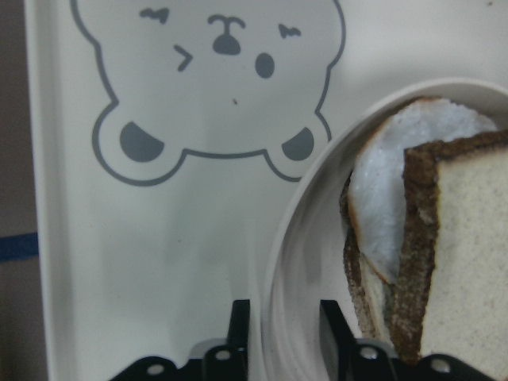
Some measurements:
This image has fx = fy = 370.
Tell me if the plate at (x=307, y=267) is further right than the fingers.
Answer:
Yes.
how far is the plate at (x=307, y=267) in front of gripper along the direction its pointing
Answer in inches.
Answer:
0.7
